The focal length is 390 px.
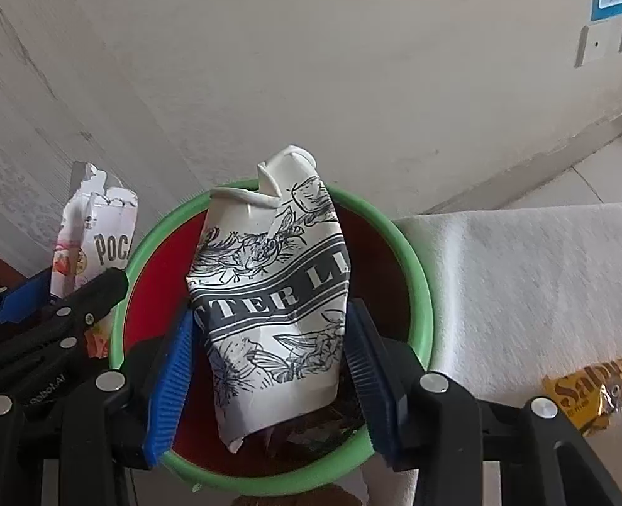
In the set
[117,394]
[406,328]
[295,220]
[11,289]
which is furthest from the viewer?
[406,328]

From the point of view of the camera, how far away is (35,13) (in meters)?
0.236

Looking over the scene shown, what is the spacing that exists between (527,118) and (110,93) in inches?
26.12

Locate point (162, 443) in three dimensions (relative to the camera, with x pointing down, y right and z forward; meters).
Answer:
(0.041, -0.030, 0.071)

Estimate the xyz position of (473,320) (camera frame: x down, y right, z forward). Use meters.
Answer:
(0.047, 0.112, 0.248)

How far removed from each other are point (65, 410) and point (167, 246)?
0.272m

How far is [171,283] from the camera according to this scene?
1.116 feet

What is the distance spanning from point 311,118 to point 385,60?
11.7cm

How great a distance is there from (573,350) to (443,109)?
0.403 metres

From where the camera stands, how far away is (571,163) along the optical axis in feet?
2.497

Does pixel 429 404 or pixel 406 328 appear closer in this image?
pixel 429 404

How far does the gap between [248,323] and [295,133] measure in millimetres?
394

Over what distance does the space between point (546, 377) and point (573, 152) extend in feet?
2.519

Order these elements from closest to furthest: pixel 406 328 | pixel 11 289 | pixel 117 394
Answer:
pixel 117 394
pixel 11 289
pixel 406 328

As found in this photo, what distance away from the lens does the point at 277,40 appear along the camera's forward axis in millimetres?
357

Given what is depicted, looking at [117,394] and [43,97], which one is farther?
[43,97]

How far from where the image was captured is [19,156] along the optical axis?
34.6 centimetres

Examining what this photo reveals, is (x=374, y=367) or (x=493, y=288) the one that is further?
(x=493, y=288)

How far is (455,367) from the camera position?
233 millimetres

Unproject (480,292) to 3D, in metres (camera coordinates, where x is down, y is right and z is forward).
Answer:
(0.029, 0.120, 0.255)

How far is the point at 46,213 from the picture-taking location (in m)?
0.426

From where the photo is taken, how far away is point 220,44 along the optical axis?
0.339 m

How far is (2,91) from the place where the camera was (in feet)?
0.914
